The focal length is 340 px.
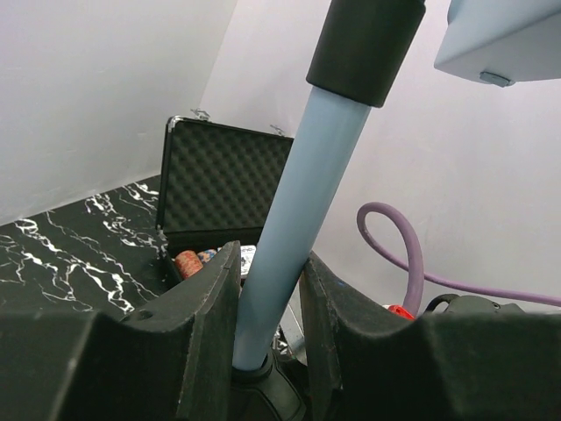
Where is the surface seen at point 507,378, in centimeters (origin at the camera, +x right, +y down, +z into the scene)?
(2.1, 1.5, 3.1)

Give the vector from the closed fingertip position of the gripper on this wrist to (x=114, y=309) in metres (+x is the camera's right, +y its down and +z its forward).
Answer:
(-0.224, 0.117, 0.332)

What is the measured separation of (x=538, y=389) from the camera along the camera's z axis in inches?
1.18

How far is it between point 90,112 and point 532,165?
2.457 feet

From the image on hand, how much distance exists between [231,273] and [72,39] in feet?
1.668

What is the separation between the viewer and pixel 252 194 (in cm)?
70.7

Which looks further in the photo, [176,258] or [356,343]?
[176,258]

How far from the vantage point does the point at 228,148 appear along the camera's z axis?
24.96 inches

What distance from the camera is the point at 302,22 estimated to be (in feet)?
2.209

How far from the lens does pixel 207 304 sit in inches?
3.36

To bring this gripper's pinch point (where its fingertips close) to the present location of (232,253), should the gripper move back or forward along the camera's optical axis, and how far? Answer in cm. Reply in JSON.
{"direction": "back", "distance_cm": 1.8}

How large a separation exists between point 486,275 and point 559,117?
30.7cm

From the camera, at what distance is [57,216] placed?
578mm

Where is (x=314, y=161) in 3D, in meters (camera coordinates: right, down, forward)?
(0.013, -0.017, 0.110)

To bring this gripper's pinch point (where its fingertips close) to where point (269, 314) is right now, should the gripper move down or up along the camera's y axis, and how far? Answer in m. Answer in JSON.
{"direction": "down", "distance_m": 0.022}

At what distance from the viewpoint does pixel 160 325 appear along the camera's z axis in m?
0.065

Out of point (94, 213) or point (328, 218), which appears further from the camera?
point (328, 218)

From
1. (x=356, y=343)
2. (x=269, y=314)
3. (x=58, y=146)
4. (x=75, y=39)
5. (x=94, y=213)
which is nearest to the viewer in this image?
(x=356, y=343)

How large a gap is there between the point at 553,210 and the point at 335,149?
0.665m

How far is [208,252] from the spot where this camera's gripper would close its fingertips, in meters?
0.471

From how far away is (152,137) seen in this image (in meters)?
0.740

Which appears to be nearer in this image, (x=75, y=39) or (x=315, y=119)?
(x=315, y=119)

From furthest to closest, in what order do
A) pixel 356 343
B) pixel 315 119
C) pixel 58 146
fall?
pixel 58 146 → pixel 315 119 → pixel 356 343

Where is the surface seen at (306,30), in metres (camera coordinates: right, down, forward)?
(0.064, -0.362, 0.674)

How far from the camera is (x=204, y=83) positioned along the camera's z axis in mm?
791

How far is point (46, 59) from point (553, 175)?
2.608 feet

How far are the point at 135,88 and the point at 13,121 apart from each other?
0.712 ft
